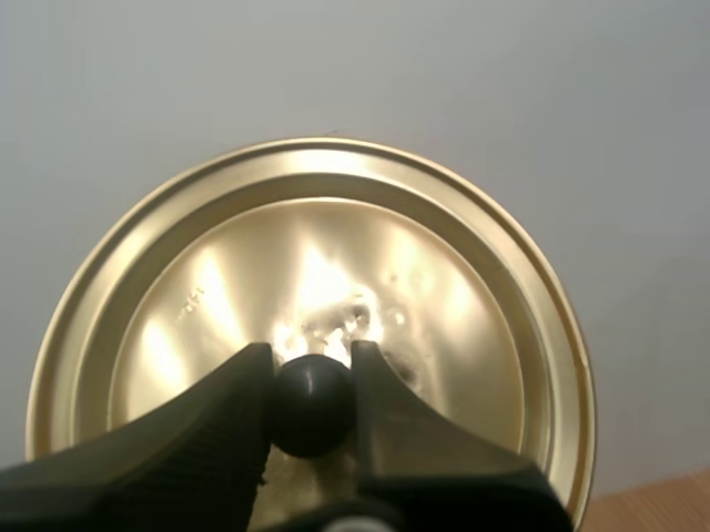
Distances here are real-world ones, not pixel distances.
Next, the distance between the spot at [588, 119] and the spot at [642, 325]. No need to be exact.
Around 22 centimetres, point to point.
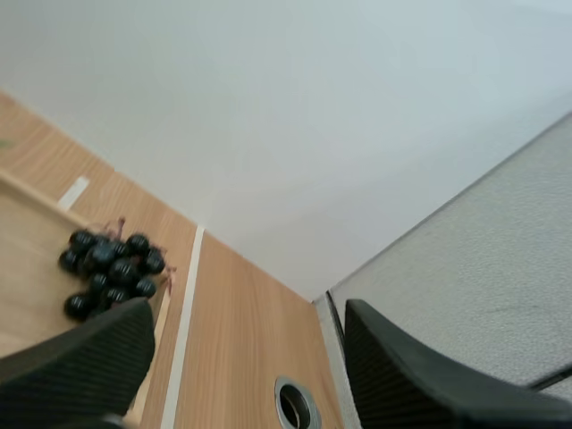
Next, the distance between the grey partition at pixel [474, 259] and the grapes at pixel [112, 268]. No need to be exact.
Around 44 centimetres, point to point.
